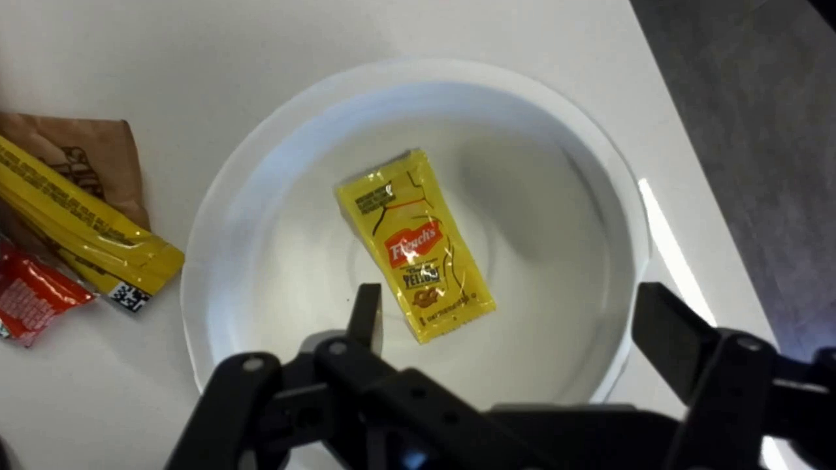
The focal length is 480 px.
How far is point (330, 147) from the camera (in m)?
0.18
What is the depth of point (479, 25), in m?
0.19
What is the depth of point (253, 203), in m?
0.15
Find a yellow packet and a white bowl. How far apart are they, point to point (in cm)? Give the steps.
Yellow packet: at (393, 204), depth ≈ 19.4 cm
White bowl: at (535, 178), depth ≈ 19.5 cm
Difference across the image ≈ 5.9 cm
Depth difference = 19.5 - 19.4 = 0.1 cm
Distance = √(difference across the image² + depth difference²) = √(5.9² + 0.1²) = 5.9 cm
